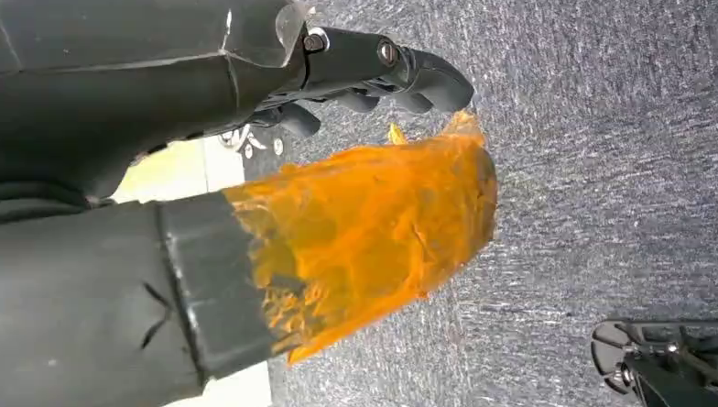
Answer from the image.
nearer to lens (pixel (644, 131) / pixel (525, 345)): Pixel (644, 131)
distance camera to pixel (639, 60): 0.491 m
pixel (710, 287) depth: 0.442 m
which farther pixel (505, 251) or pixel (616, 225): Pixel (505, 251)
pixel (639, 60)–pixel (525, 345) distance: 0.429 m
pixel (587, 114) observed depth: 0.538 m
